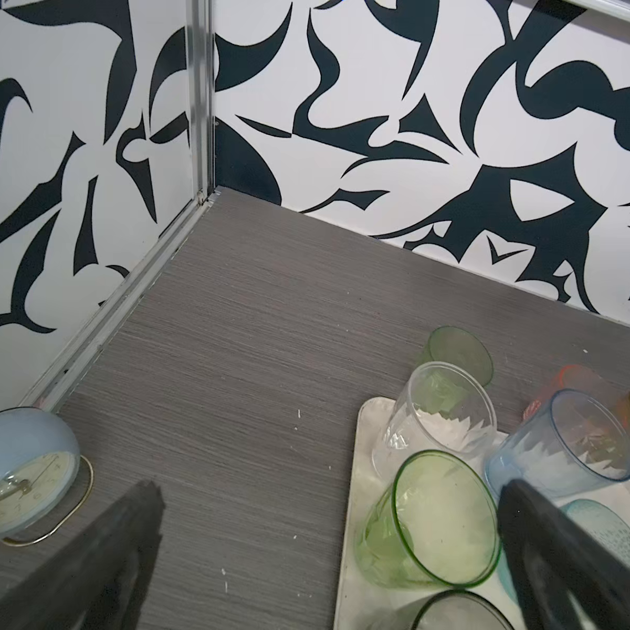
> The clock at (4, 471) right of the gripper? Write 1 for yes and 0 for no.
0
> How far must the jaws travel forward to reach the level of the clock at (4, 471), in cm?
About 11.0 centimetres
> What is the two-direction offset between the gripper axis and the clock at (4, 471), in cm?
22.7 centimetres left; 12.5 centimetres down
